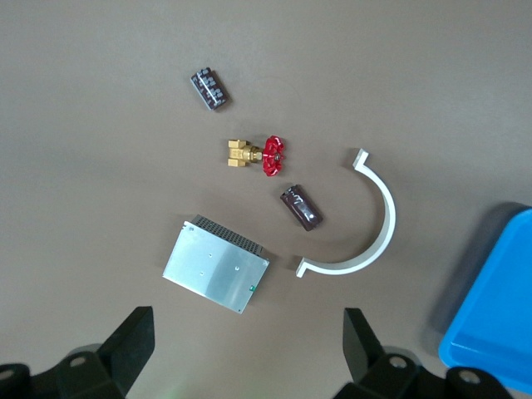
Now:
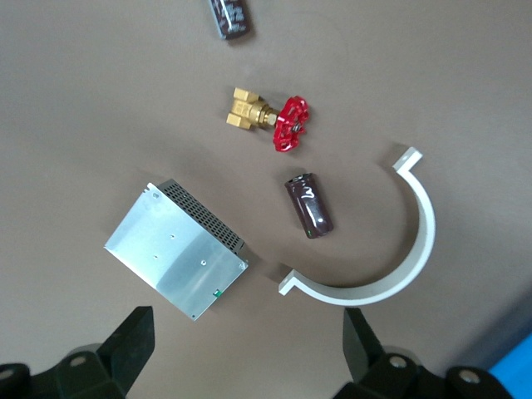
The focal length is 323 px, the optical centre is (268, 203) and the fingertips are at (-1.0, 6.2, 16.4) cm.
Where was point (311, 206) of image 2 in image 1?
[302, 208]
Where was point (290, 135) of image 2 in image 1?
[274, 163]
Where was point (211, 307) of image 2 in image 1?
[250, 299]
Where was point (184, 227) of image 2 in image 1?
[216, 246]
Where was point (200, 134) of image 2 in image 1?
[211, 177]
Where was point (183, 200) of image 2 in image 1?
[211, 227]
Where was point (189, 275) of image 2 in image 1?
[229, 280]
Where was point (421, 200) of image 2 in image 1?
[377, 184]
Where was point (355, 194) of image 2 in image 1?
[332, 191]
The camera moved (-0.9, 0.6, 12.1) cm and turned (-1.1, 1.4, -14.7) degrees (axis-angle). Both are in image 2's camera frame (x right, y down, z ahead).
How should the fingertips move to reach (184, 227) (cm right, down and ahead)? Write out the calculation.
Same point in image 1: (216, 246)
Lens distortion: small
With the camera's turn undone = (216, 246) rotated by (1.1, -1.4, 14.7) degrees = (200, 224)
Disparity in x = 200 - 184 = 16 px
Pixels from centre = 200 - 268 = -68 px
Depth = (focal length * move right - pixels from centre * move ahead) / disparity = (323 * (-0.9) - (-68) * 12.1) / 16 = (-290.7 - (-822.8)) / 16 = 532.1 / 16 = 33.3 cm
Right of the camera = (x - centre x) * depth / focal length = (184 - 268) * 33.3 / 323 = -8.7 cm
Down from the camera = (y - centre y) * depth / focal length = (227 - 203) * 33.3 / 323 = 2.5 cm
From the fingertips = (right, down, depth) - fingertips = (-8.7, 2.5, 33.3) - (-1.0, 6.2, 16.4) = (-7.7, -3.7, 16.9) cm
Between the fingers? no
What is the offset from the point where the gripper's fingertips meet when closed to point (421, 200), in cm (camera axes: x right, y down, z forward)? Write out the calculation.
Same point in image 1: (377, 184)
Lens distortion: small
With the camera's turn undone = (377, 184) rotated by (1.1, -1.4, 14.7) degrees = (370, 205)
Disparity in x = 370 - 421 = -51 px
Pixels from centre = 370 - 268 = 102 px
Depth = (focal length * move right - pixels from centre * move ahead) / disparity = (323 * (-0.9) - 102 * 12.1) / (-51) = (-290.7 - 1234.2) / (-51) = -1524.9 / (-51) = 29.9 cm
Right of the camera = (x - centre x) * depth / focal length = (421 - 268) * 29.9 / 323 = 14.2 cm
Down from the camera = (y - centre y) * depth / focal length = (200 - 203) * 29.9 / 323 = -0.3 cm
From the fingertips = (right, down, depth) - fingertips = (14.2, -0.3, 29.9) - (-1.0, 6.2, 16.4) = (15.2, -6.5, 13.5) cm
Between the fingers? no
